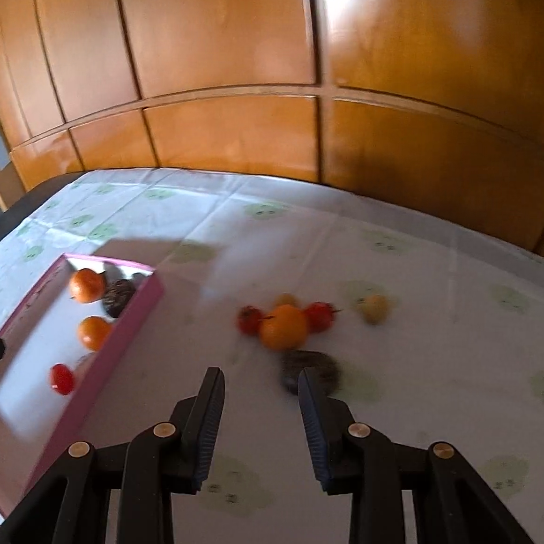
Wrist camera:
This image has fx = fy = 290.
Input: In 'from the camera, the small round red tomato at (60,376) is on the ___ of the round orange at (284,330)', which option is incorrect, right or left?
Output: right
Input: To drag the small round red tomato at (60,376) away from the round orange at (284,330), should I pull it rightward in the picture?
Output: no
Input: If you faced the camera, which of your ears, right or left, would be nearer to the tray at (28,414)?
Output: right
